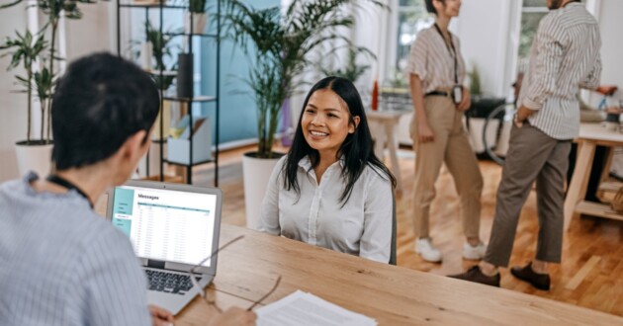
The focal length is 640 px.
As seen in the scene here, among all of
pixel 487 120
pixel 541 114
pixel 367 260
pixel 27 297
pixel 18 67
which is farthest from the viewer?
pixel 487 120

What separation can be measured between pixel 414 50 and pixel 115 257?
9.84 feet

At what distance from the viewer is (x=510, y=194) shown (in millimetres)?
3240

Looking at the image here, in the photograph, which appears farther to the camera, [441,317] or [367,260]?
[367,260]

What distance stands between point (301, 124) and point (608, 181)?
367 cm

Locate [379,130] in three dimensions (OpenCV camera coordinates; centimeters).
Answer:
(58, -28, 548)

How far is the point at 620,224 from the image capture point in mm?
4730

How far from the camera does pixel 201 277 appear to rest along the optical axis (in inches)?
62.0

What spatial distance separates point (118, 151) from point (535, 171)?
2640 mm

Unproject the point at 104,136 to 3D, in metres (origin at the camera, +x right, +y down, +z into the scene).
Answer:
(-0.30, -0.04, 0.91)

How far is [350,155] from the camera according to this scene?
82.0 inches

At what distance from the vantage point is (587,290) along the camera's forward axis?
331cm

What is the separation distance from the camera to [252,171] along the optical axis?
3918mm

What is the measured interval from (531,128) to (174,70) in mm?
2775

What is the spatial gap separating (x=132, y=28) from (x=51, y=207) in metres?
5.48

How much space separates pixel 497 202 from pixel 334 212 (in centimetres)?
156

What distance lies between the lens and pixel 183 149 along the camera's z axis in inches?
178

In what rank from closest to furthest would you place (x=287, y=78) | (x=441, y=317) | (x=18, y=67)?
(x=441, y=317), (x=287, y=78), (x=18, y=67)

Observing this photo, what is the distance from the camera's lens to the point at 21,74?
4.78 meters

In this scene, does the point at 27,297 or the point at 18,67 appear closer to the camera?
the point at 27,297

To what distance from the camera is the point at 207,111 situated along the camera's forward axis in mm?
6898

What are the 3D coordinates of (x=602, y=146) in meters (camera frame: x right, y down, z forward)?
(2.20, -0.12, 4.83)

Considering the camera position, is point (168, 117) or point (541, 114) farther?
point (168, 117)
